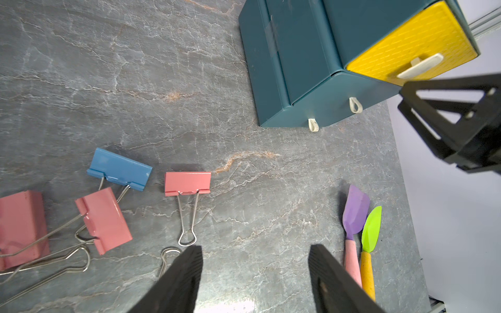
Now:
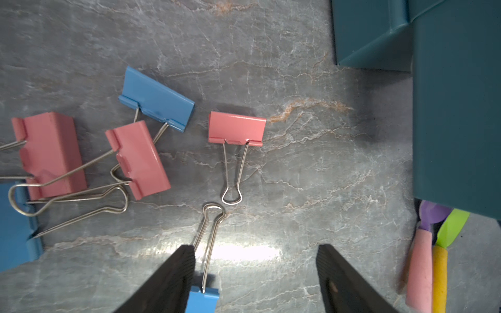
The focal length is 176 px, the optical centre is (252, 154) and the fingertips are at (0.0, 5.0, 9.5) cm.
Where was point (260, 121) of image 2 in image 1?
[206, 174]
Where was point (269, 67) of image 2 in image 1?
[212, 133]
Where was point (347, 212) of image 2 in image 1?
[287, 236]
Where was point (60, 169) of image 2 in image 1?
[29, 238]
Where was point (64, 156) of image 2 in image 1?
[34, 226]
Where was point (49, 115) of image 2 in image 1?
[25, 193]
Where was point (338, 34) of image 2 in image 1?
[259, 107]
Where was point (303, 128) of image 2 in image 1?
[242, 174]
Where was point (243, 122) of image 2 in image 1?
[193, 177]
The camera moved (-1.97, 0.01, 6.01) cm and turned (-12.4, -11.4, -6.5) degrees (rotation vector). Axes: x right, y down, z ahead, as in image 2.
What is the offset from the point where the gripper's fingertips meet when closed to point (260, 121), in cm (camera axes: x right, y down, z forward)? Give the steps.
Same point in image 1: (206, 174)
Lens distortion: small
Without the rotation = (206, 174) rotated by (12.4, 11.4, 6.5) degrees = (242, 132)
Shift in x = 242 − 260 = -18 px
Pixels from centre = 242 − 252 = -10 px
Depth = (focal length × move right − pixels from centre × move ahead) ÷ shift = (176 × (-1.97) − (-10) × 6.01) ÷ (-18) = (-346.72 − (-60.1)) ÷ (-18) = -286.62 ÷ (-18) = 15.9 cm
Right of the camera ≈ 0.7 cm
Down from the camera ≈ -2.8 cm
From the fingertips = (right, down, depth) − fingertips = (0.7, -2.8, 15.9) − (0.0, 5.0, 9.5) = (0.7, -7.8, 6.4) cm
Between the fingers? no
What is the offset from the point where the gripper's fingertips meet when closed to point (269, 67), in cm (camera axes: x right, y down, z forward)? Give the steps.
Same point in image 1: (212, 133)
Lens distortion: small, but non-square pixels can throw off triangulation
Depth ≈ 18.7 cm
Right of the camera ≈ 1.9 cm
Down from the camera ≈ -8.7 cm
From the fingertips = (right, down, depth) − fingertips = (1.9, -8.7, 18.7) − (0.0, 5.0, 9.5) = (1.9, -13.7, 9.2) cm
Between the fingers? no
